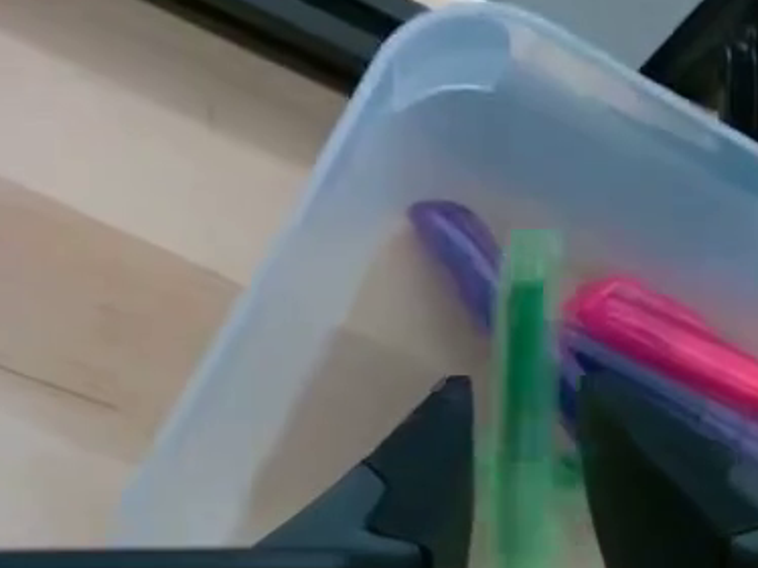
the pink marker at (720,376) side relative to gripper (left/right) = right
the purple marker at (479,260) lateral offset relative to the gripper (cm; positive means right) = -1.0
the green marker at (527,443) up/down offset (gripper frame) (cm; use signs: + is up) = -2.4
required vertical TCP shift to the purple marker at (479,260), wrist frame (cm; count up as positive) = +1.0
